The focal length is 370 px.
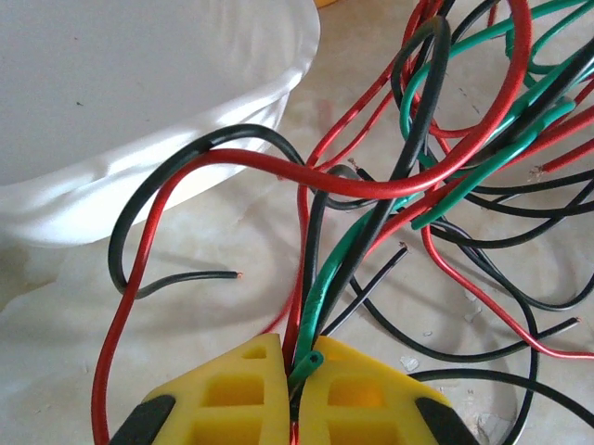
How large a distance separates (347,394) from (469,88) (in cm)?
22.6

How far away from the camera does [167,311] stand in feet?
0.497

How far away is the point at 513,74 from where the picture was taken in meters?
0.071

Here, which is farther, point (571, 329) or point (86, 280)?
point (571, 329)

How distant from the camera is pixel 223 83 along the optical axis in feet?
0.660

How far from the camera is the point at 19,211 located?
10.1 cm

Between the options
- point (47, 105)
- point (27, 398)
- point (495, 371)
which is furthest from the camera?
point (47, 105)

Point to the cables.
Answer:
(371, 192)

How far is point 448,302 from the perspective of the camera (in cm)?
17.0

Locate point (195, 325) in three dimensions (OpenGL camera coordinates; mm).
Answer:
(-40, -42, -151)

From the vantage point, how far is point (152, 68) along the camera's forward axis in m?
0.200

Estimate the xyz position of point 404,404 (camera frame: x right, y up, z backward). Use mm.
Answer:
(19, -30, -61)

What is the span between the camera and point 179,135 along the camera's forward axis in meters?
0.112

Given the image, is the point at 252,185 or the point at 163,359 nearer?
the point at 163,359

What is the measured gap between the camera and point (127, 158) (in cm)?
10.6

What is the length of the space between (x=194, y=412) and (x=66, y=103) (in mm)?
184

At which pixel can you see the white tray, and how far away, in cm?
(139, 93), 19.2 cm

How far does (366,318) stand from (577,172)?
6.46 inches

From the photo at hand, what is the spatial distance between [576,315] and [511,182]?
76 millimetres
